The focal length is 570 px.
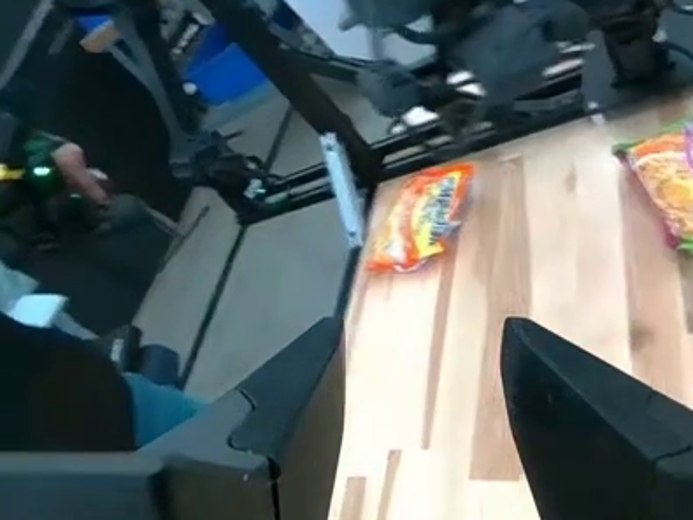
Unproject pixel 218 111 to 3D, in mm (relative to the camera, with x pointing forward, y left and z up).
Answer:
(3009, 674, 785)

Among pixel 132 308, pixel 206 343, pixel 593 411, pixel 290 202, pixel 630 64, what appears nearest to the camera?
pixel 593 411

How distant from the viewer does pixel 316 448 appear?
7.9cm

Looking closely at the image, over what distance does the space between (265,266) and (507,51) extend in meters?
2.211

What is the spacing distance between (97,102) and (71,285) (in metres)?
1.044

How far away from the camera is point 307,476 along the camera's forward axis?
7.5 centimetres

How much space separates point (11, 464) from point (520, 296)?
21.75 inches

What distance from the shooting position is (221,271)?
2.749 meters

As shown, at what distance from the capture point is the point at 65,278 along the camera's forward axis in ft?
8.972

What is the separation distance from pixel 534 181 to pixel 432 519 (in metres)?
0.369

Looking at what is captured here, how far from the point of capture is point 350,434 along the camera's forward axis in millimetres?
583

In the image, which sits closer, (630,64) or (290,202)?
(630,64)

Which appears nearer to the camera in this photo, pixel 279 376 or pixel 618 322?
pixel 279 376

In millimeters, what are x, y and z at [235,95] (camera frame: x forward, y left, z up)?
(2911, 563, 842)

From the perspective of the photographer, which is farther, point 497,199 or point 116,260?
point 116,260

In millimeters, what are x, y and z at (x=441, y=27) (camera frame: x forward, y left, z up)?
(408, -70, 170)

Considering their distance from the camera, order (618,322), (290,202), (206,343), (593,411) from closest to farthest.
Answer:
(593,411) < (618,322) < (290,202) < (206,343)

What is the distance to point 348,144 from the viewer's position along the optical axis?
767mm

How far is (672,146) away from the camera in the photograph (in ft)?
1.656

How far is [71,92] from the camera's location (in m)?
3.007

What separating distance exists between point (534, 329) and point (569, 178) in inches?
21.91

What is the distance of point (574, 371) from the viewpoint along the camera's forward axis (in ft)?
0.257

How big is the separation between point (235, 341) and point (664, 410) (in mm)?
2342
